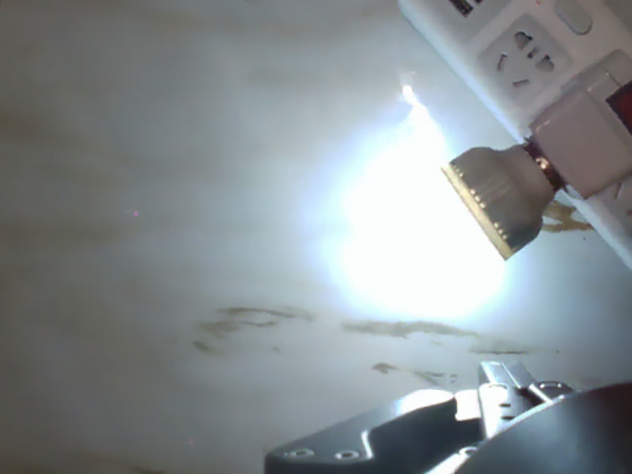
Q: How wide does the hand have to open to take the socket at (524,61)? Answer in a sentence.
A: The width of the socket at (524,61) is 0.035 metres.
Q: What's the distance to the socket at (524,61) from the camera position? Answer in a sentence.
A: The distance between the lens and the socket at (524,61) is 0.288 metres.
